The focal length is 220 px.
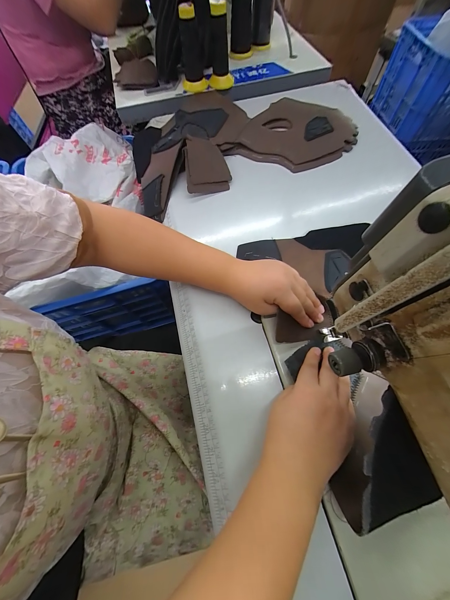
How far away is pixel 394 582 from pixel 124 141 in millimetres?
997

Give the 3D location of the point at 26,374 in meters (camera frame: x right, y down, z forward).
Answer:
(-0.179, 0.067, 0.195)

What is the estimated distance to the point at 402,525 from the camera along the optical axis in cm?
22.5

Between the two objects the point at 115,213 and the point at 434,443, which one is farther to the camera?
the point at 115,213

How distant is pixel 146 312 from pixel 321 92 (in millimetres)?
729

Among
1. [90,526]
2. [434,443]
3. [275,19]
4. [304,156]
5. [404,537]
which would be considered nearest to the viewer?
[434,443]

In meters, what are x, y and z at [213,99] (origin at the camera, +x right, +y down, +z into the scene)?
(-0.024, -0.435, 0.469)

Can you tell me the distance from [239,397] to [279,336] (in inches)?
3.71

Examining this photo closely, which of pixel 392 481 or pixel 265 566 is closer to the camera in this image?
pixel 265 566

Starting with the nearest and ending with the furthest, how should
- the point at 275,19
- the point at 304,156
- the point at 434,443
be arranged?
the point at 434,443 < the point at 304,156 < the point at 275,19

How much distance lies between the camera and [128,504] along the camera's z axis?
336 millimetres

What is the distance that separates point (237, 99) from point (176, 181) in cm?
29.0

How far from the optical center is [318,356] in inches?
11.00

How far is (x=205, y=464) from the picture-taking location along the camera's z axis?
269mm

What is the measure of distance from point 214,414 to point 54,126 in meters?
1.133

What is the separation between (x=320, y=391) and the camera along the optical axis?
226 mm

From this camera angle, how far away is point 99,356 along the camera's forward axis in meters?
0.414

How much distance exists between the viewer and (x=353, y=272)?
17.5cm

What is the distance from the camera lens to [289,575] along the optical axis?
0.159 m

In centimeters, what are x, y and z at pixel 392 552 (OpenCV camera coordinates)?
(16.8, 25.3, 21.6)

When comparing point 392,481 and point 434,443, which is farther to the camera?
point 392,481

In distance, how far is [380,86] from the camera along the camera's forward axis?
0.996m

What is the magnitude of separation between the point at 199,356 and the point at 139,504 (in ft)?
0.885
